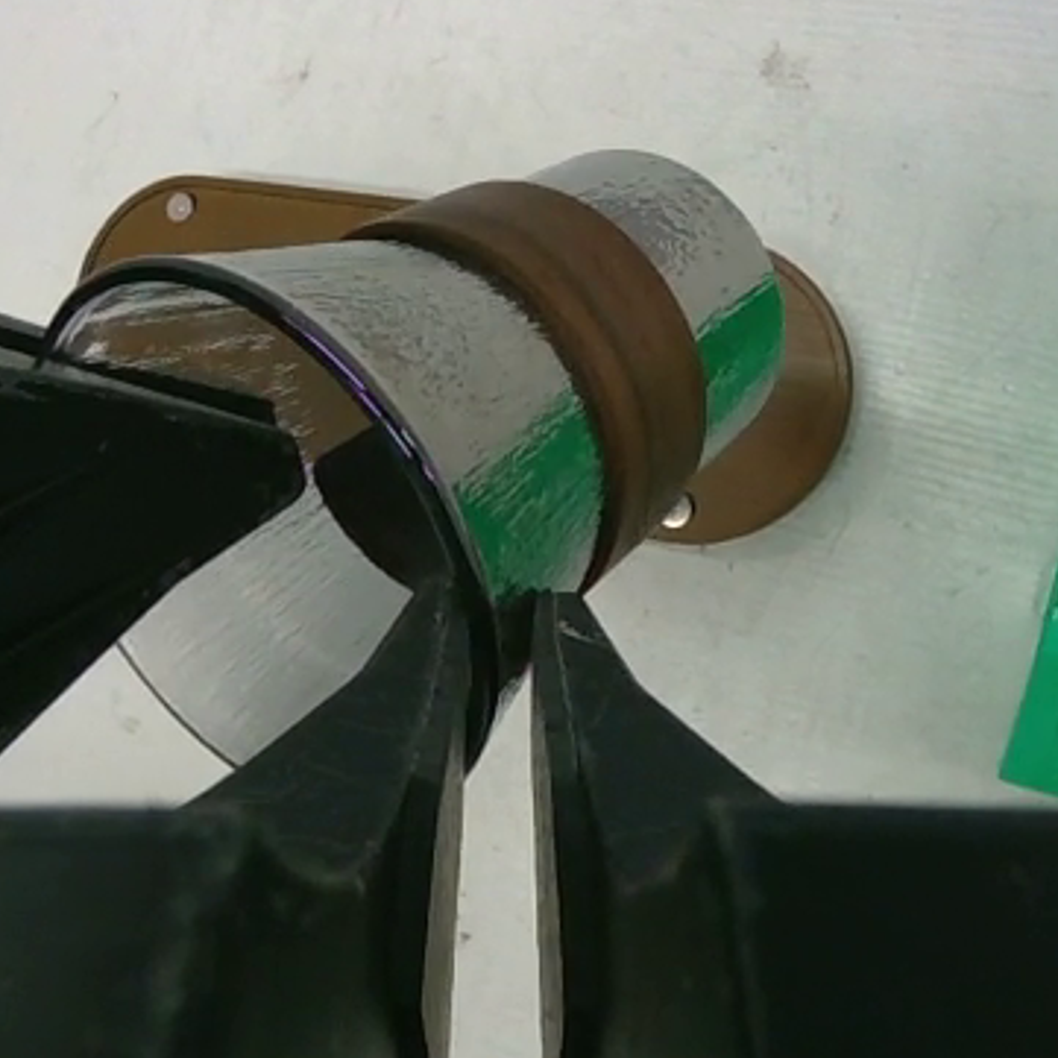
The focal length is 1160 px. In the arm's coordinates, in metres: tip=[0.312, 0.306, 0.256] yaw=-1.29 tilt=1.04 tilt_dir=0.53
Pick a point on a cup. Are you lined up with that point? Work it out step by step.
Cup: at (558, 388)
Where the gripper would land, going straight down: (798, 614)
Offset right in the image ~ 0.006 m (measured parallel to the ground, though from here the point appears left of the landing spot)
Offset up in the image ~ 0.031 m
Image right, in the arm's axes = (cos(yaw), sin(yaw)) = (cos(-1.29), sin(-1.29)) = (0.277, -0.961)
Image up, in the arm's axes = (-sin(yaw), cos(yaw)) = (0.961, 0.277)
Move = offset right * image right + offset up * image up = 0.006 * (0.277, -0.961) + 0.031 * (0.961, 0.277) = (0.031, 0.003) m
New position = tip + move = (0.312, 0.306) + (0.031, 0.003) = (0.343, 0.309) m
Length of the move = sqrt(0.031**2 + 0.003**2) = 0.031 m
Lined up (within 0.02 m)? 0.031 >= 0.02, so no
